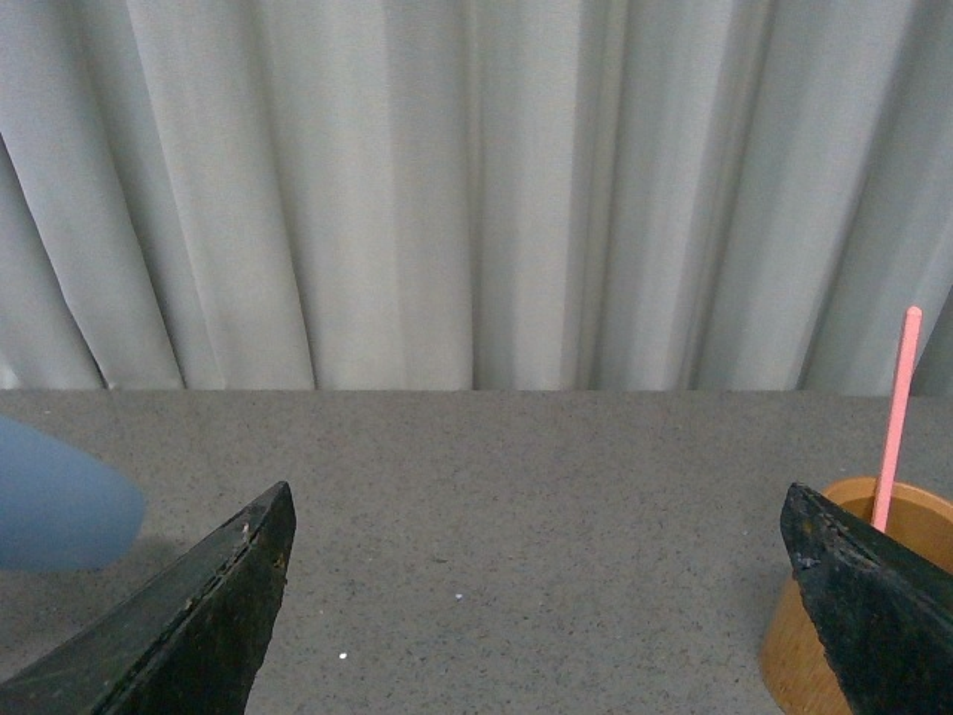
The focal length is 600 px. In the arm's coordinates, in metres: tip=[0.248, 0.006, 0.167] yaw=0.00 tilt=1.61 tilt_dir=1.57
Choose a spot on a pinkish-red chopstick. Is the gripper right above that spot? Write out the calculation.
Pinkish-red chopstick: at (915, 316)
Going straight down, the gripper lands: below the picture
Offset right in the picture ≈ 0.225 m
Offset up in the picture ≈ 0.214 m
Picture right, in the arm's axes = (cos(yaw), sin(yaw)) = (cos(0.00), sin(0.00)) = (1.000, 0.000)
Picture up, in the arm's axes = (-sin(yaw), cos(yaw)) = (0.000, 1.000)
Move = offset right · picture right + offset up · picture up = 0.225 · (1.000, 0.000) + 0.214 · (0.000, 1.000) = (0.225, 0.214) m
Target = tip + move = (0.248, 0.006) + (0.225, 0.214) = (0.473, 0.220) m
Distance to move = √(0.225² + 0.214²) = 0.311 m
Lined up (within 0.02 m)? 0.311 ≥ 0.02, so no
